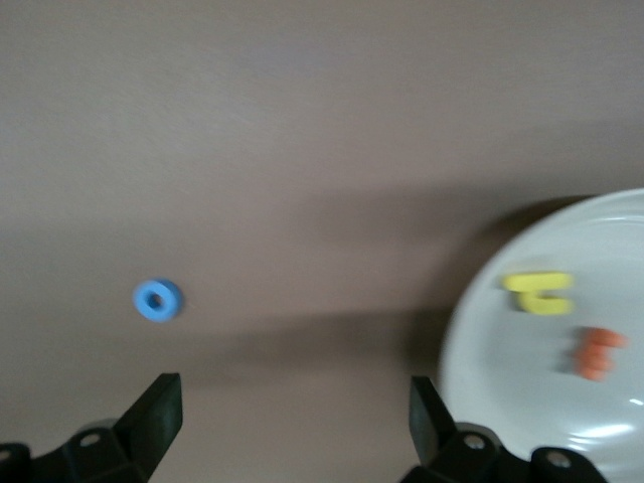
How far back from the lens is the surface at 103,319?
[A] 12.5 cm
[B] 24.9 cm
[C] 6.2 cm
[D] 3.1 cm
B
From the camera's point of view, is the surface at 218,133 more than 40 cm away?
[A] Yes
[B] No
B
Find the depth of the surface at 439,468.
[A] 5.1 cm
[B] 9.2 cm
B
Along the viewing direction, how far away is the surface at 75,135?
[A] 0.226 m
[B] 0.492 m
A
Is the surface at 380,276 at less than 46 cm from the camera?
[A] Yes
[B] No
A
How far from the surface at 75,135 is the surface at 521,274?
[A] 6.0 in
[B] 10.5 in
B
